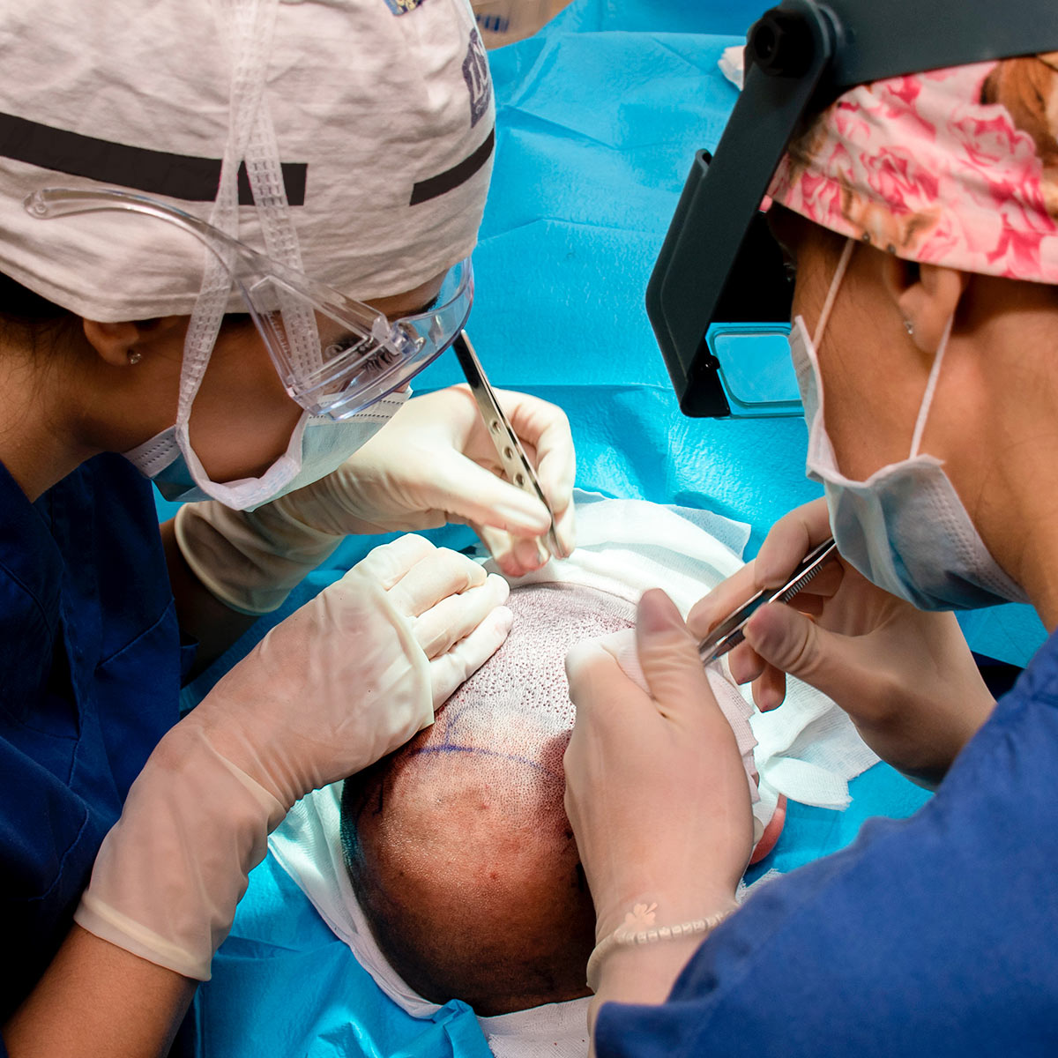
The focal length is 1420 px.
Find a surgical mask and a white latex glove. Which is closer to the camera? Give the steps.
Surgical mask: pixel (897, 501), depth ≈ 53.0 cm
White latex glove: pixel (286, 742), depth ≈ 64.9 cm
Compare the depths: 53.0 < 64.9
Answer: surgical mask
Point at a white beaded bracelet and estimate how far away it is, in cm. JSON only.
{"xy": [646, 935], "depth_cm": 52.0}
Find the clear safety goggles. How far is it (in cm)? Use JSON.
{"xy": [338, 317], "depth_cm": 54.2}
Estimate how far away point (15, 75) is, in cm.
46.6
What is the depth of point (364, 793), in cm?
68.6
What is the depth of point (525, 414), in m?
0.839
